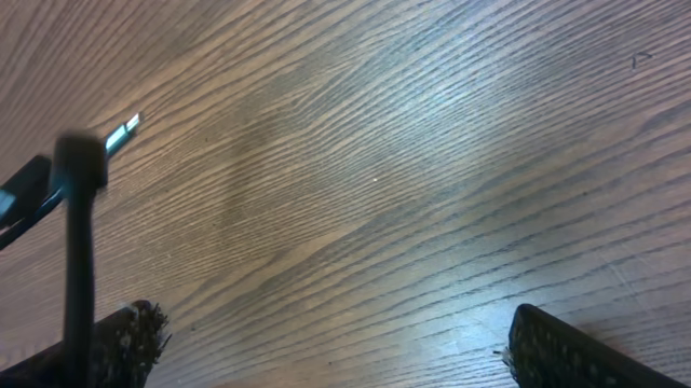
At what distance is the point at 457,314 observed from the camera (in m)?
0.221

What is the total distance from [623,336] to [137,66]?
14.54 inches

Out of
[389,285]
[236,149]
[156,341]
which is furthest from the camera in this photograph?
[236,149]

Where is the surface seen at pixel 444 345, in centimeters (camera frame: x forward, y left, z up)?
(22.8, -6.7, -10.1)

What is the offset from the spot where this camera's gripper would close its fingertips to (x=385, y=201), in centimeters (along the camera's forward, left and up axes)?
(12.8, -2.8, 2.9)

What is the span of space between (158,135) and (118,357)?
24.0 cm

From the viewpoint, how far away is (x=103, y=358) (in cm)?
6.8

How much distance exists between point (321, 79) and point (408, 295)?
0.151 metres

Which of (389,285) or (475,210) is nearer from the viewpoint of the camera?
(475,210)

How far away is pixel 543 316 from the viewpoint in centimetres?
8.3

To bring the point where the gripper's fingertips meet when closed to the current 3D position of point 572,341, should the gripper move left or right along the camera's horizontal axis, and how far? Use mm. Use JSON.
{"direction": "right", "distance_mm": 48}

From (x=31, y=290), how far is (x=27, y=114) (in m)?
0.196

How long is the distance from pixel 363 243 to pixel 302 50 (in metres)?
0.131

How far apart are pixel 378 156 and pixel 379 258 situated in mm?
67

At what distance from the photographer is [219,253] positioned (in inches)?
10.98

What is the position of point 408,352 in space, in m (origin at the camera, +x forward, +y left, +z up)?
(0.238, -0.045, -0.110)

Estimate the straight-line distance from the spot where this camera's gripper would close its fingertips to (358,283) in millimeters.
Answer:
149

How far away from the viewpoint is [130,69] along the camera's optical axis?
27.4cm

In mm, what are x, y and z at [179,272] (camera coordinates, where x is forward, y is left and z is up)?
(298, 139, -69)

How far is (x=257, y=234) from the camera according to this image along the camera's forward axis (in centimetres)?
26.2

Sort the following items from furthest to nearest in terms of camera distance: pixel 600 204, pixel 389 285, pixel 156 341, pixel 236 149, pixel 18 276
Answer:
pixel 18 276 > pixel 236 149 > pixel 389 285 > pixel 600 204 > pixel 156 341

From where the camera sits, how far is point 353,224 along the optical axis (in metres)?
0.234

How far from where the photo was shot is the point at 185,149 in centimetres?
27.0

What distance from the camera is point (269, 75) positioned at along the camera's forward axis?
23.3 centimetres

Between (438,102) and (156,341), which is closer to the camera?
(156,341)

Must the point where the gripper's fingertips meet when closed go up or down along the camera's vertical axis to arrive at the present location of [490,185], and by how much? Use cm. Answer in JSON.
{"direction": "up", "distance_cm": 3.8}

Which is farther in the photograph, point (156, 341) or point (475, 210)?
point (475, 210)
